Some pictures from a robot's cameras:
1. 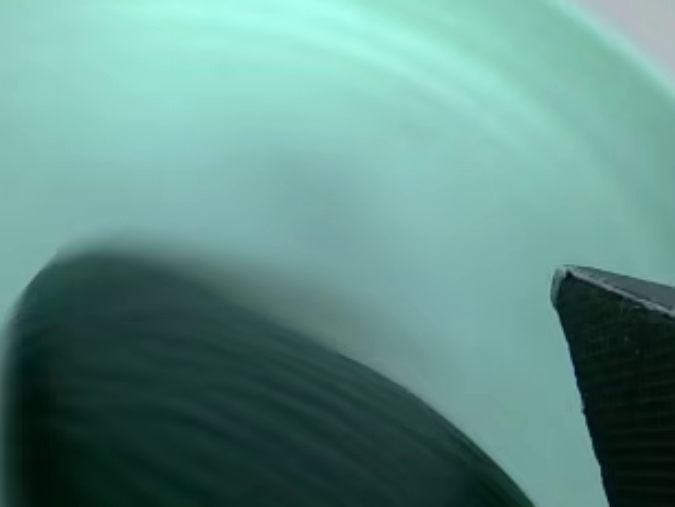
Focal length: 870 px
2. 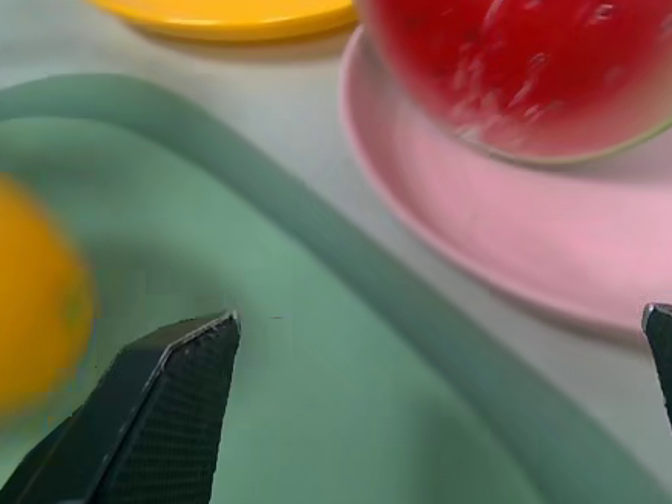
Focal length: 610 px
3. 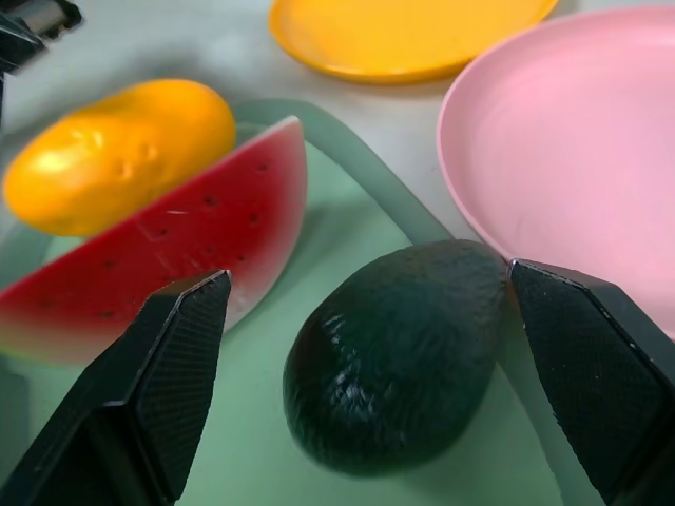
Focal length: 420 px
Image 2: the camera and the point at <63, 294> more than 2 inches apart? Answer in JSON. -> {"result": true}
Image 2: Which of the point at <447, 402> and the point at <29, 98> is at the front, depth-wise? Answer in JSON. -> {"result": "point at <447, 402>"}
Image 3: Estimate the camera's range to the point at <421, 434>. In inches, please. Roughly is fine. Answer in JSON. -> {"result_in": 4}
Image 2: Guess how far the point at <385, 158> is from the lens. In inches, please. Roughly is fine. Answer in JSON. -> {"result_in": 8}
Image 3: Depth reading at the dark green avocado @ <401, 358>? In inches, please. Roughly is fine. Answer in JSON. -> {"result_in": 4}
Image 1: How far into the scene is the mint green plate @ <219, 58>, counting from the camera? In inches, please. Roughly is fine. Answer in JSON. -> {"result_in": 6}
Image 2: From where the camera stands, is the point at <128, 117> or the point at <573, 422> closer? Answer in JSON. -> {"result": "point at <573, 422>"}
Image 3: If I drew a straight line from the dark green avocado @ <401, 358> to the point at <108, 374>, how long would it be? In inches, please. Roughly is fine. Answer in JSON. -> {"result_in": 2}
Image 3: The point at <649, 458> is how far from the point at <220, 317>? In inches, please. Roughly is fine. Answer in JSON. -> {"result_in": 3}
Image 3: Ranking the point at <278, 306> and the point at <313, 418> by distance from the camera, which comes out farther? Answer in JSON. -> {"result": "point at <278, 306>"}
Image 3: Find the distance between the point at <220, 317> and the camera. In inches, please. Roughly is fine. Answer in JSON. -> {"result_in": 4}
